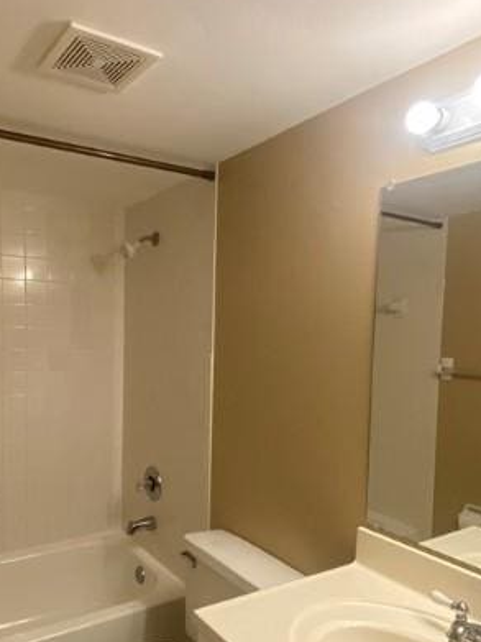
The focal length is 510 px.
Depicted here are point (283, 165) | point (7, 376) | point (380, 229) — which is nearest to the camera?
point (380, 229)

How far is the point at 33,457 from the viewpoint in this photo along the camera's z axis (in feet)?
7.89

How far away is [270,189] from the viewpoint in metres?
1.82

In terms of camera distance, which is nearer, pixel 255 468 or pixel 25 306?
pixel 255 468

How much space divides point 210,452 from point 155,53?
54.6 inches

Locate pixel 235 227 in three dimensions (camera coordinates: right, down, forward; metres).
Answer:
(-0.03, -0.34, 1.96)

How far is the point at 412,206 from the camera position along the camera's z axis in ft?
4.66

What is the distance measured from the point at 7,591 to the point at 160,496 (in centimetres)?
89

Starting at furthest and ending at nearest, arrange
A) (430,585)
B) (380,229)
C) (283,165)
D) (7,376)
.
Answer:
(7,376)
(283,165)
(380,229)
(430,585)

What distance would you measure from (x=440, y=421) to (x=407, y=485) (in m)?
0.19

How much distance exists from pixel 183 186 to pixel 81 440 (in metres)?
1.39

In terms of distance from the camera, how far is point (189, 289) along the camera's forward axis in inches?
86.2

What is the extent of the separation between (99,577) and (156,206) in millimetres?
1914

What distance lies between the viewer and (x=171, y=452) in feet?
7.37

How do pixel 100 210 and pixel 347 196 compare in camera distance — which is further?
pixel 100 210

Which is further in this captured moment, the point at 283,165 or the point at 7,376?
the point at 7,376

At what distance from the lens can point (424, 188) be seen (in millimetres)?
1393

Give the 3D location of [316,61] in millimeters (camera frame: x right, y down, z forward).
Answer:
(173, -635, 1374)

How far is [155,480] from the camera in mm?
2312

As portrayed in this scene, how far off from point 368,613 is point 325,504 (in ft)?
1.33

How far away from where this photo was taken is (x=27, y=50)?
1.26 meters

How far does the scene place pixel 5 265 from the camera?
92.8 inches

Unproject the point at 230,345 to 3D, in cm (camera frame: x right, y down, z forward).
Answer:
(-5, 11, 194)
